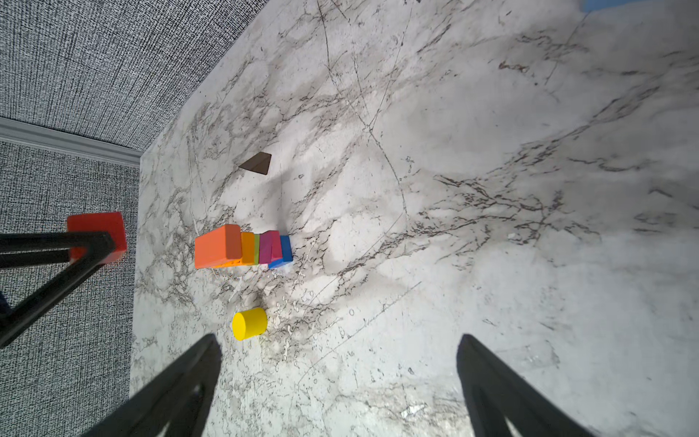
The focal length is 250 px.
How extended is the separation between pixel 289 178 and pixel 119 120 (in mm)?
642

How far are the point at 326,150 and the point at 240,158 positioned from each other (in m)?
0.179

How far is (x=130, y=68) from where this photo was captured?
51.0 cm

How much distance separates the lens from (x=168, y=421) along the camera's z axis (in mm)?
68

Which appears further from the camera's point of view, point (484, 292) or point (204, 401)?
point (484, 292)

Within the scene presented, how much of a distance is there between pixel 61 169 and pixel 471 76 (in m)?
0.963

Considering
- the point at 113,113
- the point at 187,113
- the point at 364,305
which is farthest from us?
the point at 113,113

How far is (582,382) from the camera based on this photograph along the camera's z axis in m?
0.137

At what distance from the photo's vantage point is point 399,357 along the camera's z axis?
0.201m

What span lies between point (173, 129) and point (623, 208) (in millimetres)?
731

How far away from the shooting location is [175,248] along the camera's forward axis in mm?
506

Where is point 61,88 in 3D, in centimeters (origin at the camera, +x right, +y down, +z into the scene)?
(-60.5, -24.7, 52.9)

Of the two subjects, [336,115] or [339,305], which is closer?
[339,305]

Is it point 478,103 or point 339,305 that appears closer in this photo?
point 478,103

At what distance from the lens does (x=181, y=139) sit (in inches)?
21.34

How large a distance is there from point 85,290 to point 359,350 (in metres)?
0.794

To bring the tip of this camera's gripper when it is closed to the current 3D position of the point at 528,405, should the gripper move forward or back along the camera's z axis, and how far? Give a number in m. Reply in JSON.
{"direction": "back", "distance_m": 0.033}

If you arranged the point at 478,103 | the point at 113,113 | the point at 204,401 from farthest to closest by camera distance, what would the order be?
the point at 113,113 → the point at 478,103 → the point at 204,401

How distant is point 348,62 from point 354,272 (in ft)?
0.684

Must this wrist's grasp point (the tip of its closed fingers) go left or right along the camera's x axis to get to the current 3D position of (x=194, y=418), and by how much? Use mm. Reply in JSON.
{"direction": "left", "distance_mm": 46}

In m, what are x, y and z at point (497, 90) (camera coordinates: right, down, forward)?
(0.114, -0.081, 0.176)

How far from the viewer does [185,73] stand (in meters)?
0.532

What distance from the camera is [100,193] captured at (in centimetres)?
70.0

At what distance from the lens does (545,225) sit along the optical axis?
0.502 feet

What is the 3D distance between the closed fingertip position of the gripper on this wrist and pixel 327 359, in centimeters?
17.6

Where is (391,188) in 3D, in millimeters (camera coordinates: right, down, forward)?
(46, -18, 220)

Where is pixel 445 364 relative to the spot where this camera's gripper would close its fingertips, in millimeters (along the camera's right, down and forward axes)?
(79, 56, 86)
